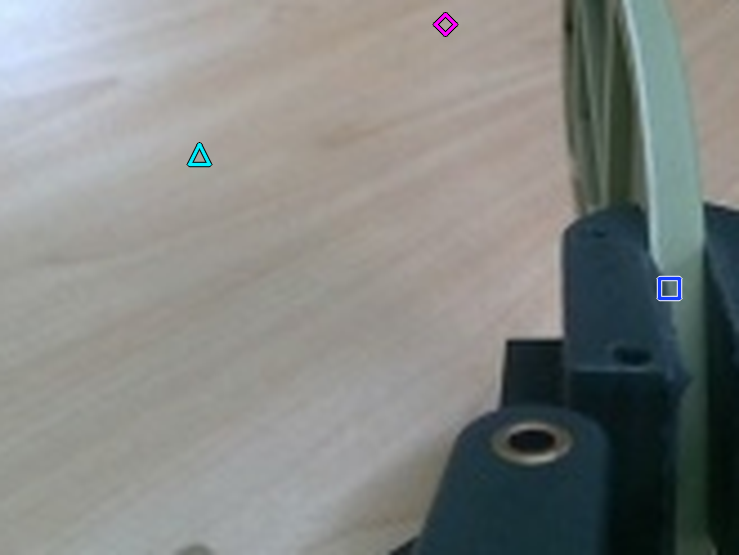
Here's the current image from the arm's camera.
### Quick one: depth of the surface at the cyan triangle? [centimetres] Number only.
29.8

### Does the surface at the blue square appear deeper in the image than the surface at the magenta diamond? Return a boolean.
False

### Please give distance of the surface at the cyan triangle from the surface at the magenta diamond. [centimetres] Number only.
12.8

